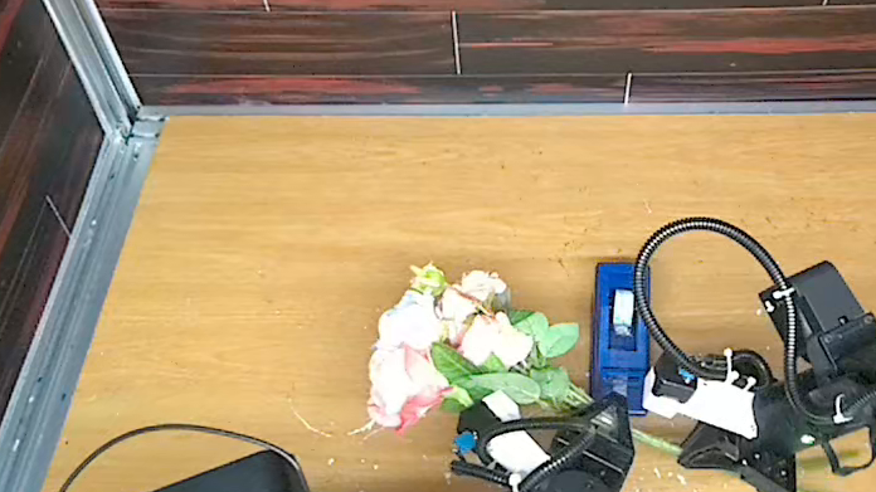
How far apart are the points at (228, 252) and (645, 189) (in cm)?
50.6
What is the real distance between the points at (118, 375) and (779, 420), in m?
0.682
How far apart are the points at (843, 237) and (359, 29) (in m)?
0.641
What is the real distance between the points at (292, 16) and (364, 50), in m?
0.097
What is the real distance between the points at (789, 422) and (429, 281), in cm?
32.5
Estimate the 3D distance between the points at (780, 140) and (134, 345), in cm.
81.2
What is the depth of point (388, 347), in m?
0.789
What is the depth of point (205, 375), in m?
0.986
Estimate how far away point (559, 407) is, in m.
0.813
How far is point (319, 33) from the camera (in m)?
1.142
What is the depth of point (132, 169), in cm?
119.3
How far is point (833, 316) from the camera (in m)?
0.692
